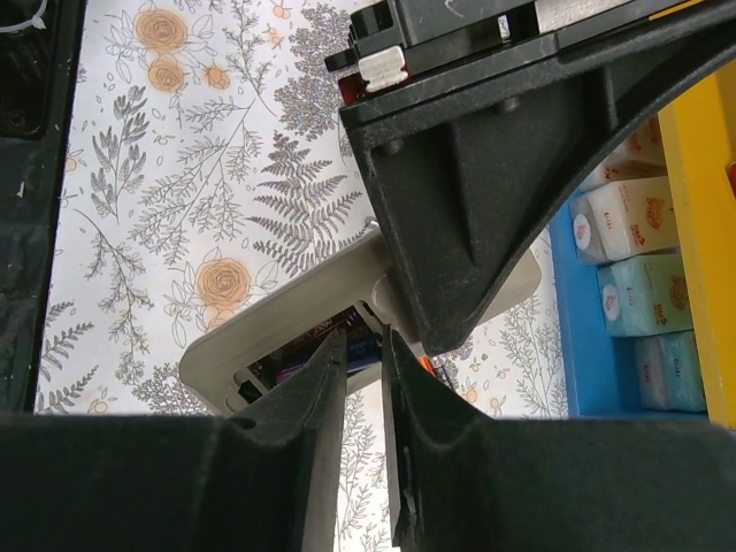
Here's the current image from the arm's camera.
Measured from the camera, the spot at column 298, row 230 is 37.0 cm away.
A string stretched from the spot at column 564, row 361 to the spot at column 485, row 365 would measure 8.8 cm.
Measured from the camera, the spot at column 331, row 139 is 39.7 cm away.
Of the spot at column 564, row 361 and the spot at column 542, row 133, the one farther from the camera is the spot at column 564, row 361.
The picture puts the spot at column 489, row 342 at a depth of 41.0 cm.
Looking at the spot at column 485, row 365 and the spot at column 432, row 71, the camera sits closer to the spot at column 432, row 71.
